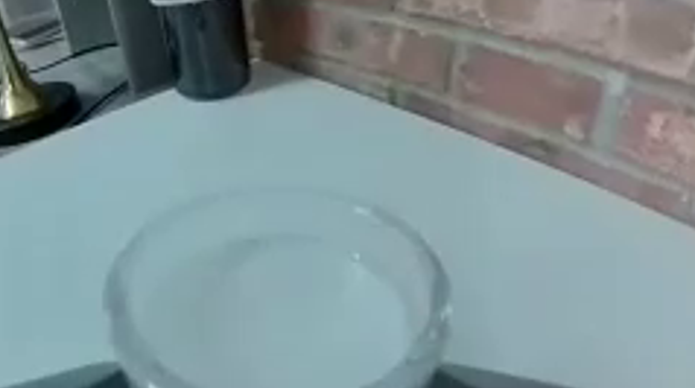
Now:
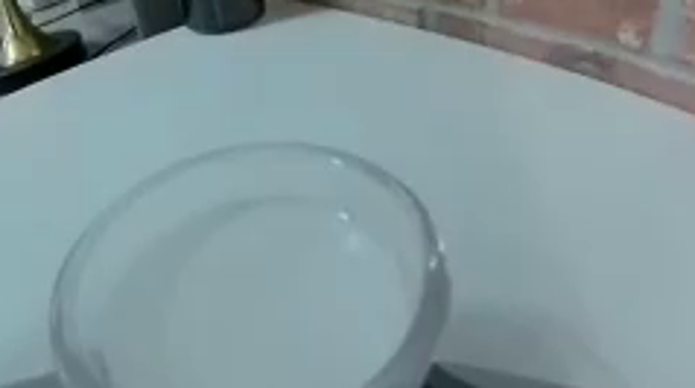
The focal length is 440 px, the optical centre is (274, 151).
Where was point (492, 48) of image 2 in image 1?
[453, 128]
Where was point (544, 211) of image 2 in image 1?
[481, 295]
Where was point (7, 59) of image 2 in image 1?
[5, 111]
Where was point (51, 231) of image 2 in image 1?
[64, 300]
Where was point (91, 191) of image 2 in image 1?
[98, 262]
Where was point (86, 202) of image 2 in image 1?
[93, 273]
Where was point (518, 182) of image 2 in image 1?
[462, 267]
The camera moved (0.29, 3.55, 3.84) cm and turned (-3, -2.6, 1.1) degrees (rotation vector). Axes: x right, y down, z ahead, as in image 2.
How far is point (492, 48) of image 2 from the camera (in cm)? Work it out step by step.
Same point in image 1: (453, 128)
Lens distortion: too large to triangulate
Depth by eye ~ 30.3 cm
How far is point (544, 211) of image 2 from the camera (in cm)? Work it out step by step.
Same point in image 1: (481, 295)
Lens distortion: too large to triangulate
Depth by eye ~ 17.0 cm
